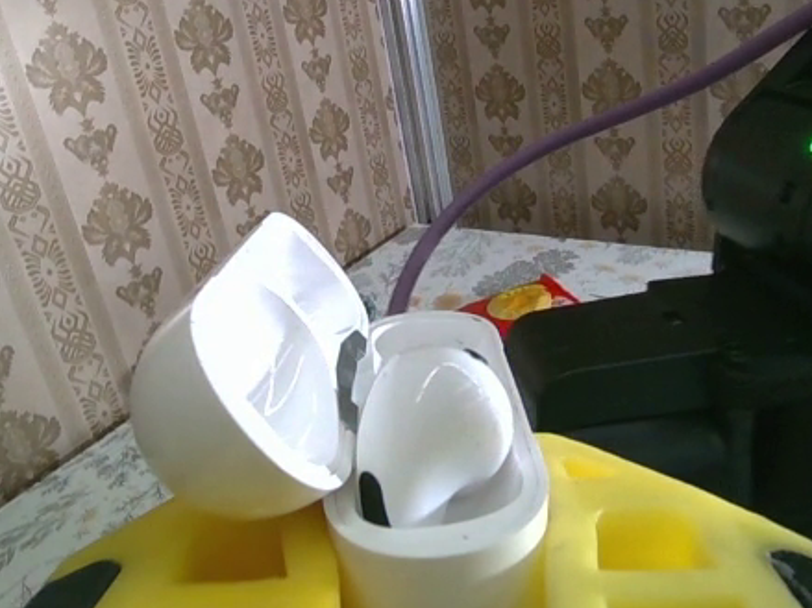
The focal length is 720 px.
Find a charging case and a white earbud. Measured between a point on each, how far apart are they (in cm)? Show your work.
Charging case: at (243, 422), depth: about 5.6 cm
White earbud: at (435, 422), depth: about 6.6 cm
Difference across the image: about 1.5 cm
Depth difference = 6.6 - 5.6 = 1.0 cm
Straight-line distance = sqrt(difference across the image^2 + depth difference^2) = sqrt(1.5^2 + 1.0^2) = 1.8 cm
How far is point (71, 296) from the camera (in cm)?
59.1
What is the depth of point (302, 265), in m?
0.096
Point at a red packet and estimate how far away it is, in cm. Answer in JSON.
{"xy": [529, 292], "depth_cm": 68.4}
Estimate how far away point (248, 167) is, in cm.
74.0
